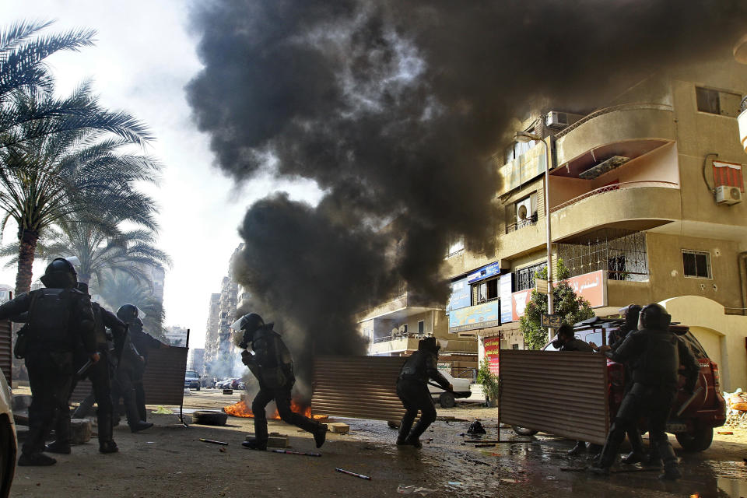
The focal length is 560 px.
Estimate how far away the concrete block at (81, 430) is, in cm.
590.6
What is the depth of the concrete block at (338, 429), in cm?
820.3
